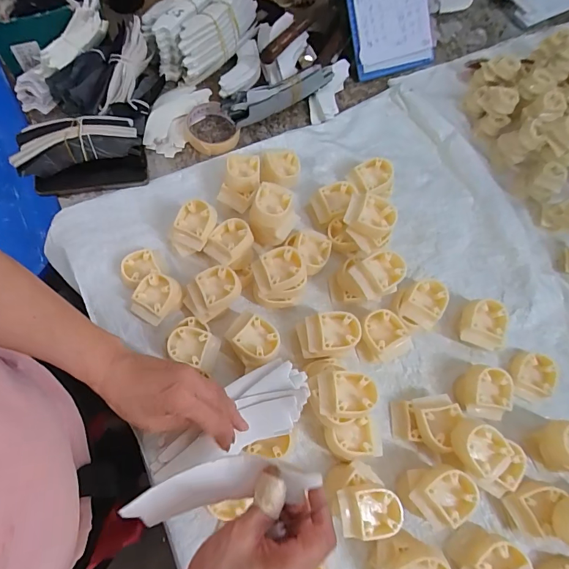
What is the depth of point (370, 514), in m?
0.39
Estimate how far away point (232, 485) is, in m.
0.28
